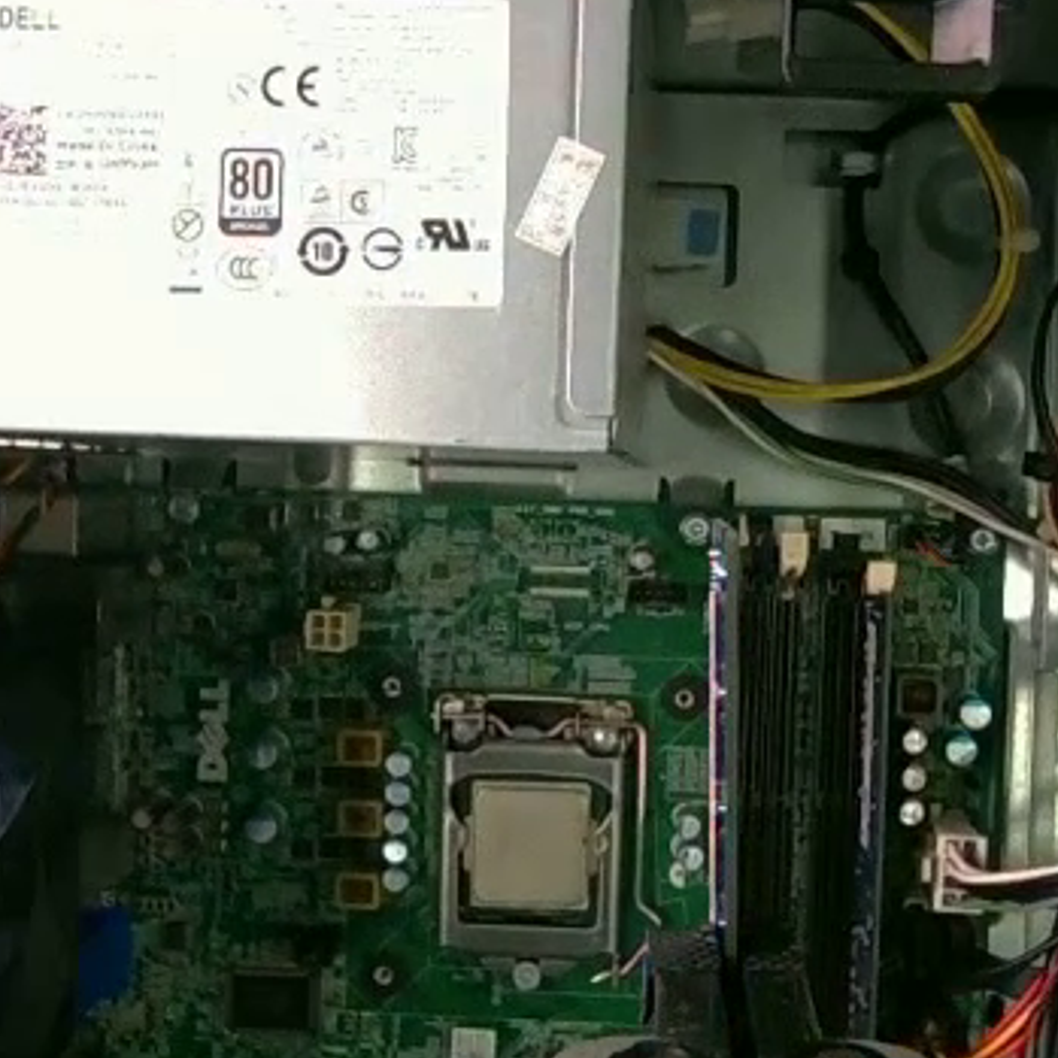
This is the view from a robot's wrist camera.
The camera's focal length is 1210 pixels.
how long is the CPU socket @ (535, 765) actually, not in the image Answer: Best guess, 6.5 centimetres.
